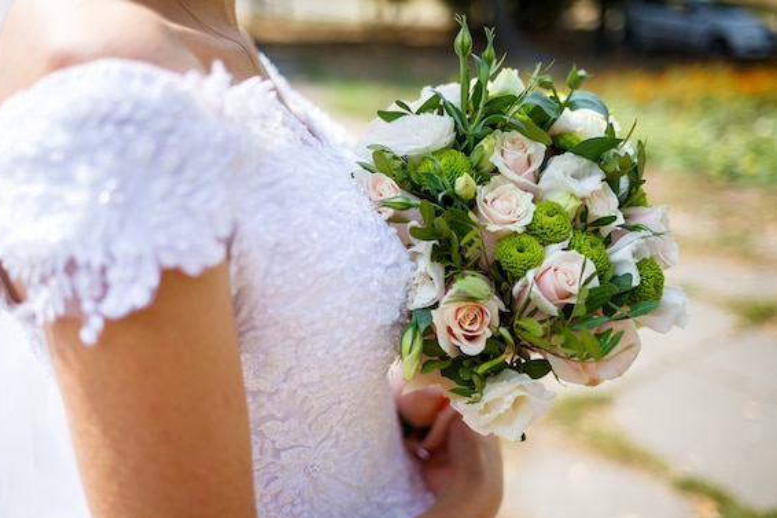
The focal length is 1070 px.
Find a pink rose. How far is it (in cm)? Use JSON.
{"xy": [604, 364], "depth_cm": 79.1}
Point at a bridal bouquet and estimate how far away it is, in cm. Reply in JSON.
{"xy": [519, 237], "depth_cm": 77.9}
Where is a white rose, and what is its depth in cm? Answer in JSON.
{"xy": [505, 406], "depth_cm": 76.8}
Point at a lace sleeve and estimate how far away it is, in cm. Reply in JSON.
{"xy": [103, 187], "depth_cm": 61.7}
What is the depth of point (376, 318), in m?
0.770
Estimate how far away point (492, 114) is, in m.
0.833
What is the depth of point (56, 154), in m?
0.618
